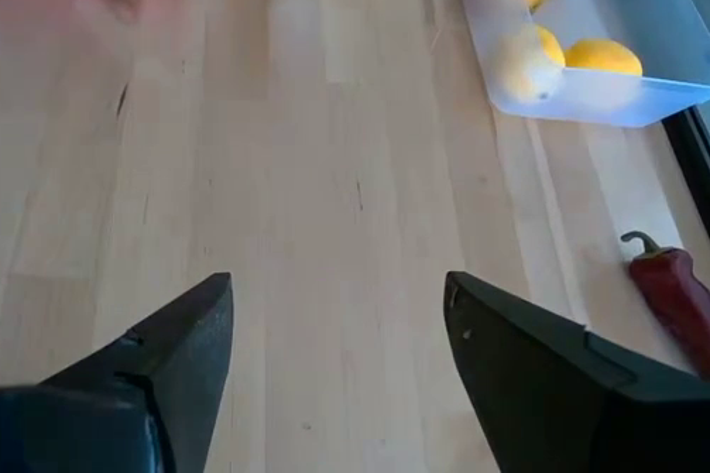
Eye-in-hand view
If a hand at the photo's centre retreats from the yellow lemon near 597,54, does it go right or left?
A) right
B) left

B

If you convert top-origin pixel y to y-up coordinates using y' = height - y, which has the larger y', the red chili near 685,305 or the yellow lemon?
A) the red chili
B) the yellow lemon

B

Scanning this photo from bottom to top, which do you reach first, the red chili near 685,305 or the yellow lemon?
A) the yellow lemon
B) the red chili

B

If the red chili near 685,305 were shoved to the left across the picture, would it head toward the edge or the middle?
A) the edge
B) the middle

B

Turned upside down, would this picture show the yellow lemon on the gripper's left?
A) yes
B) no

A

